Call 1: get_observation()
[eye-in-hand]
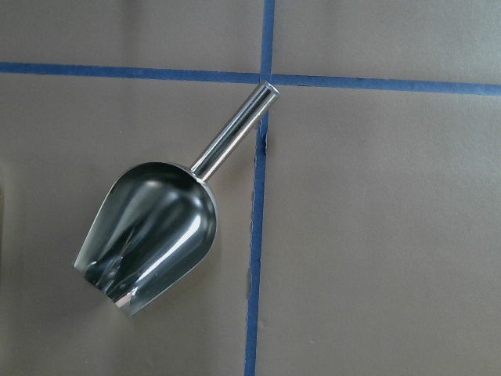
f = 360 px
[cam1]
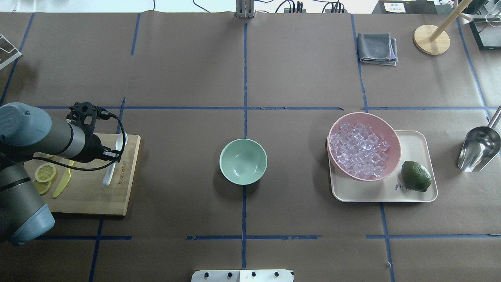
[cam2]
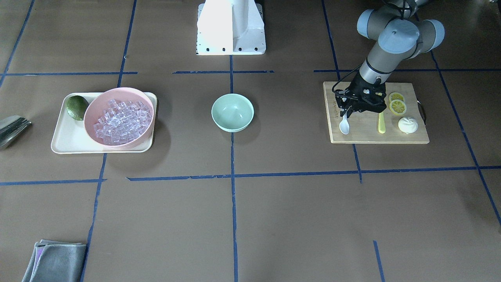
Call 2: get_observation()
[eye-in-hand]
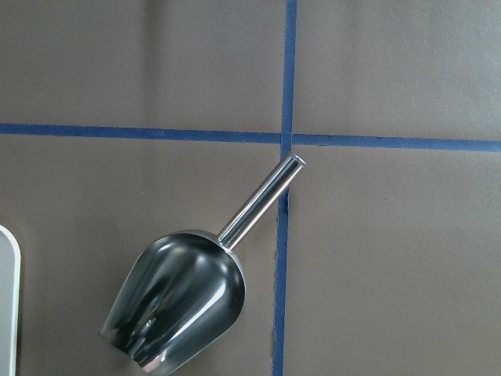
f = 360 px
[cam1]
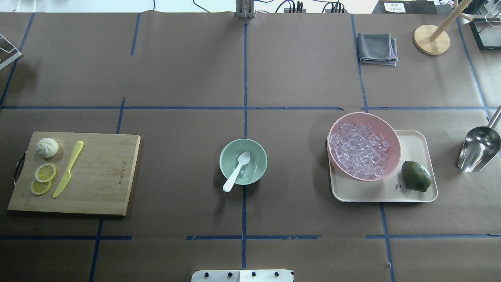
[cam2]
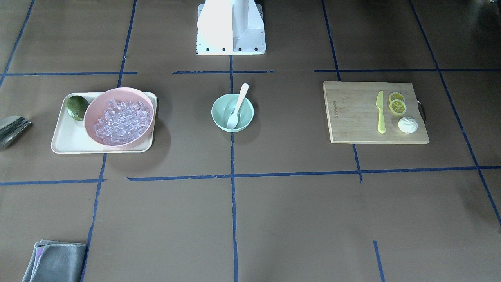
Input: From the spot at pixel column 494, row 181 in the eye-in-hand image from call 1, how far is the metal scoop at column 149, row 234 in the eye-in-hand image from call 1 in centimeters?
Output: 32.6 centimeters or so.
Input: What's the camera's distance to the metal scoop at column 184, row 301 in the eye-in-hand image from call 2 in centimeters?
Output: Roughly 31.2 centimeters.
